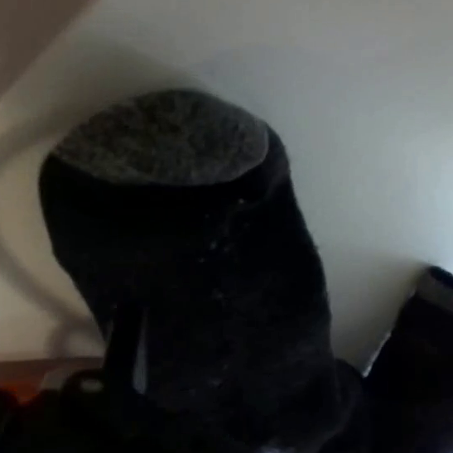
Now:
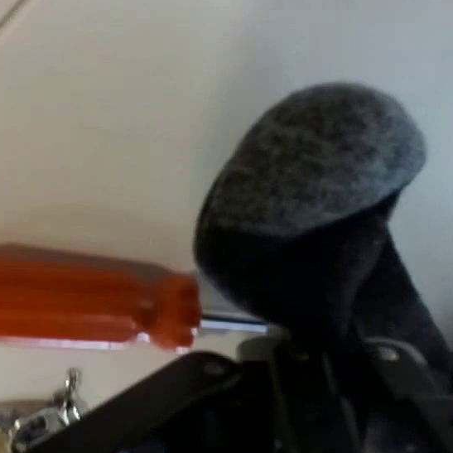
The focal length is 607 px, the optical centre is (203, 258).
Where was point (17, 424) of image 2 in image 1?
out of view
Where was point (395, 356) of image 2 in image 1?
on the gripper
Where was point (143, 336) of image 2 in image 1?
hidden
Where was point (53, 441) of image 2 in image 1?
on the gripper
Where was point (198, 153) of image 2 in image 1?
hidden
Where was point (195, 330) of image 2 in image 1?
hidden
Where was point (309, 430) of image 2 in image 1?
on the gripper
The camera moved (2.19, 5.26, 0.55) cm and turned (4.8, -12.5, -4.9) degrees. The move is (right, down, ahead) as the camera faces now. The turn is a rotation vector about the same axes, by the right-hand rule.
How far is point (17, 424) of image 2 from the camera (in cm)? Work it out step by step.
Same point in image 1: out of view, so can't triangulate
Estimated depth ~ 24.2 cm
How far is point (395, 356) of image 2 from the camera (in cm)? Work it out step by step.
Same point in image 1: it moves with the camera, so can't triangulate
Estimated depth ~ 12.7 cm
